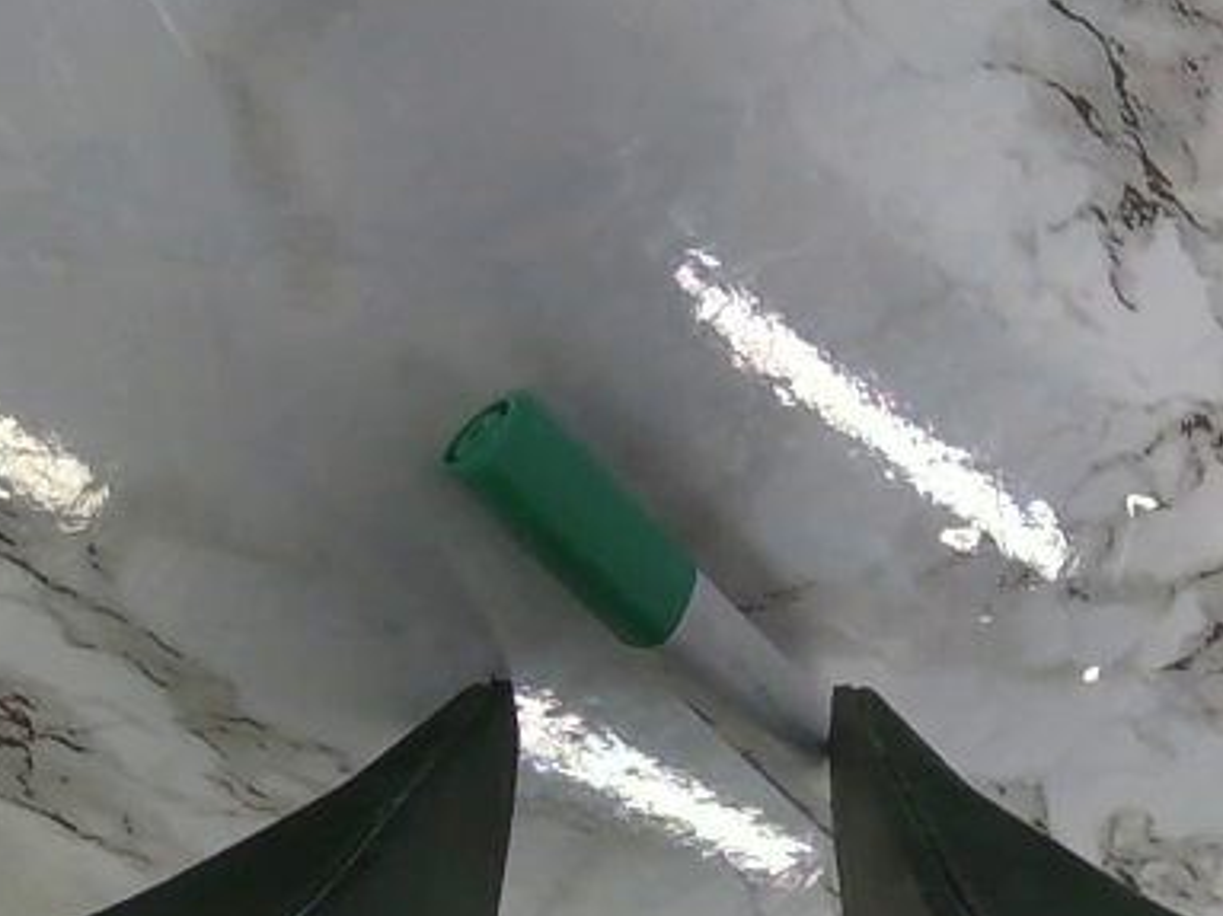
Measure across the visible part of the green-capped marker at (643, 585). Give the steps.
Physical size ≈ 1.1 cm
Edge pixels: (605, 623), (678, 551)
Apparent size = sqrt((678 - 605)^2 + (623 - 551)^2) = 103 px
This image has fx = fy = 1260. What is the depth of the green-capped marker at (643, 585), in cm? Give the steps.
Depth = focal length * physical size / apparent size = 1260 * 1.1 / 103 = 13.5 cm
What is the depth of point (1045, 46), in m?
0.133
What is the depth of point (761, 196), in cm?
13.3
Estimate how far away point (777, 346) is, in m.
0.141
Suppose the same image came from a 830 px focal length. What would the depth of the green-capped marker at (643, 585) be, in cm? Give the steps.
Depth = focal length * physical size / apparent size = 830 * 1.1 / 103 = 8.9 cm
